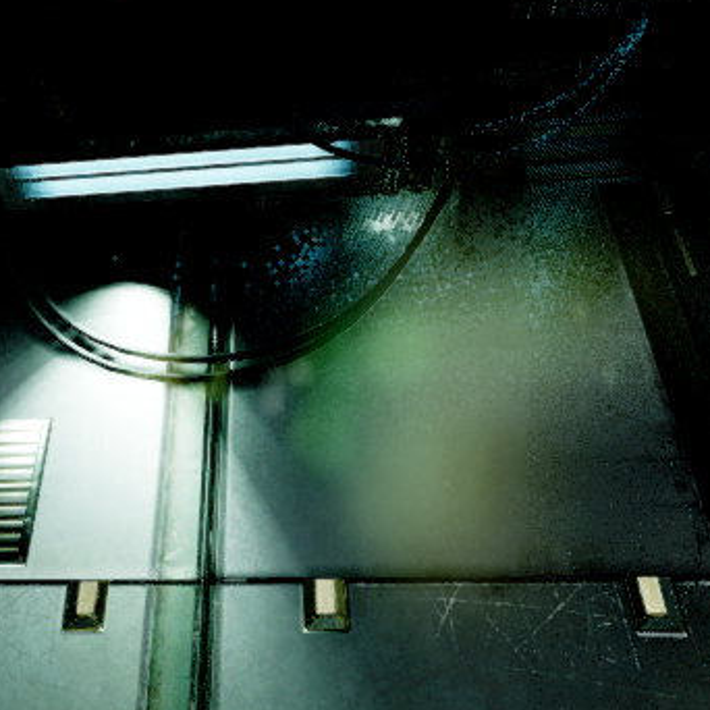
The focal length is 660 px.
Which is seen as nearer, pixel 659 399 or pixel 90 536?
pixel 90 536

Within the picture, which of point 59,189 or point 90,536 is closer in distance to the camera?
point 90,536

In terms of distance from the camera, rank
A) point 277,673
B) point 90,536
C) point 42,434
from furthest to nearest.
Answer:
point 42,434 > point 90,536 > point 277,673

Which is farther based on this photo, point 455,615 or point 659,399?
point 659,399

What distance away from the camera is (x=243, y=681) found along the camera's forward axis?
1987 mm

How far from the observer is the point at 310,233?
2.96m

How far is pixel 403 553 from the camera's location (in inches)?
87.8

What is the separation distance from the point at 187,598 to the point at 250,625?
226mm

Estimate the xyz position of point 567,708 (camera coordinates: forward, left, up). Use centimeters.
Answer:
(202, -60, -103)

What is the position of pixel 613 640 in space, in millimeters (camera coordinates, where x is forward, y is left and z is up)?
(2125, -759, -862)

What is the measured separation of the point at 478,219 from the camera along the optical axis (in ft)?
9.90

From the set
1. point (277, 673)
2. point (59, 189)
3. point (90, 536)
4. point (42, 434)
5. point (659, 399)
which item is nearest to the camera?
point (277, 673)

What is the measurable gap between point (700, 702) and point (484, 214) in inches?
75.7

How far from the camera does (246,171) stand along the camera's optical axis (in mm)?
2796

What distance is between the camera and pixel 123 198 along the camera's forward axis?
2.84 meters

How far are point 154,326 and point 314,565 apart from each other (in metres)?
1.18

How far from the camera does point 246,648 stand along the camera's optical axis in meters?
2.04

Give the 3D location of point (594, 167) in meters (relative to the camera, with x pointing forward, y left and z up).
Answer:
(3.05, -0.98, 0.79)

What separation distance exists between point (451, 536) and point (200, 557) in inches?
33.2

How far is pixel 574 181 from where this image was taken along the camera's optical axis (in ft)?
10.2

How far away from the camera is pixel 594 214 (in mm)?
3038

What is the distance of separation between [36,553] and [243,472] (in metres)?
0.79

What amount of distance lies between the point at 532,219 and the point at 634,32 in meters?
0.85
